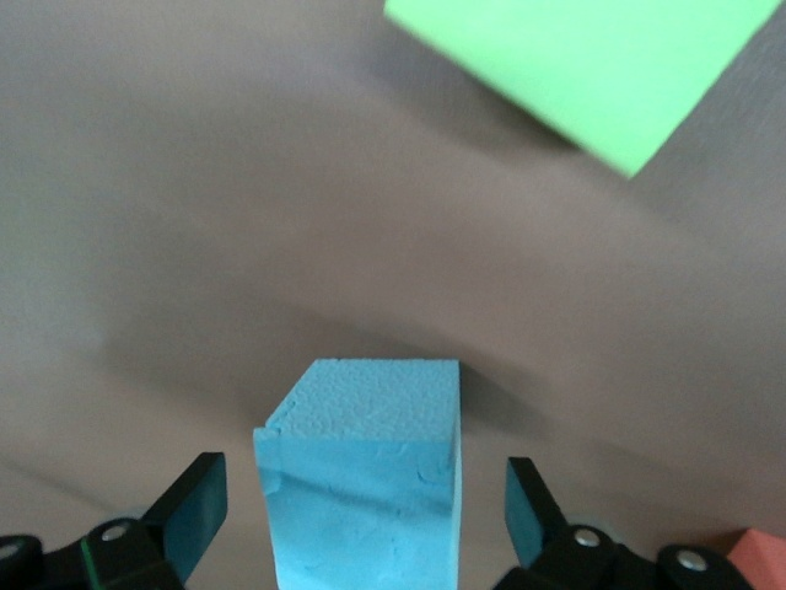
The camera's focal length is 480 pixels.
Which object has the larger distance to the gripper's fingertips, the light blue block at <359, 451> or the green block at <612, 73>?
The green block.
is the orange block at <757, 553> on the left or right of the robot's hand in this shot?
Right.
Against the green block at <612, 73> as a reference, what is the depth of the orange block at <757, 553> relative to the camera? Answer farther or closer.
Farther.
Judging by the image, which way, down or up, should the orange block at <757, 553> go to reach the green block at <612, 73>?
Up.
